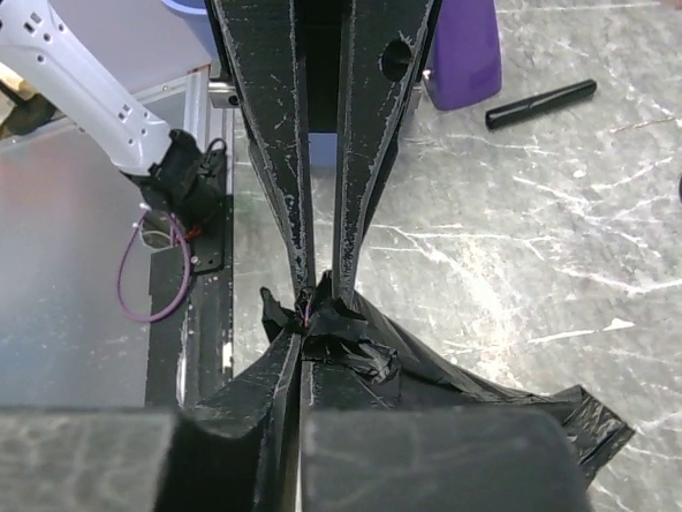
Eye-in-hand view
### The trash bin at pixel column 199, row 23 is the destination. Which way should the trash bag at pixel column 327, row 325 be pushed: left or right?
left

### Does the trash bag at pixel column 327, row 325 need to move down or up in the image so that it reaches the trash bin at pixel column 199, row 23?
up

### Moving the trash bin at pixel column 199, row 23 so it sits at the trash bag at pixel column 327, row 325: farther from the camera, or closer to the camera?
closer

